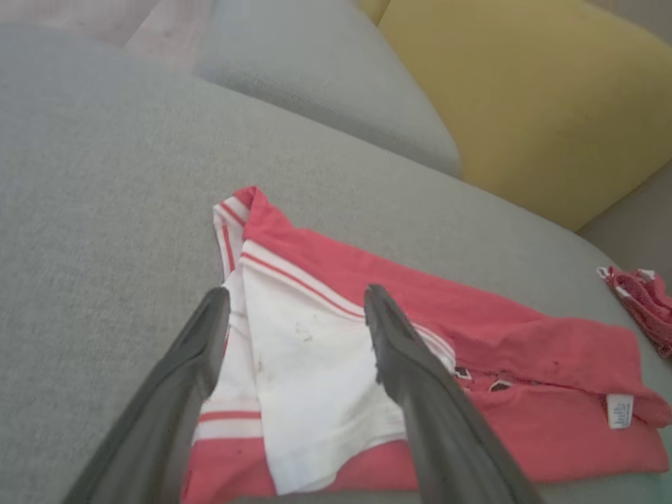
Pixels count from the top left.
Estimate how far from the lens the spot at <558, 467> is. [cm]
Approximately 24.8 cm.

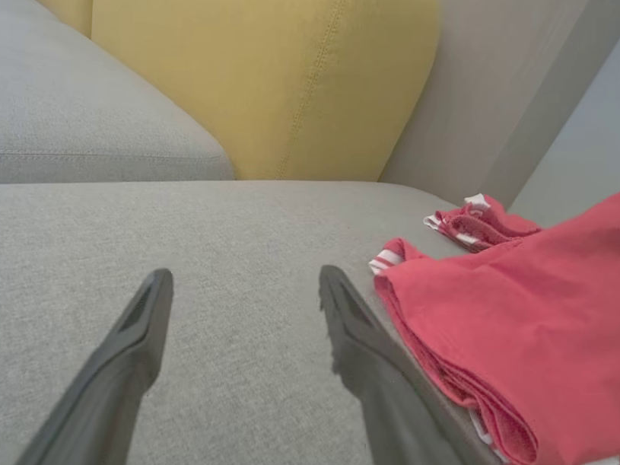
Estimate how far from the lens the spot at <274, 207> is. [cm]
Approximately 36.9 cm.

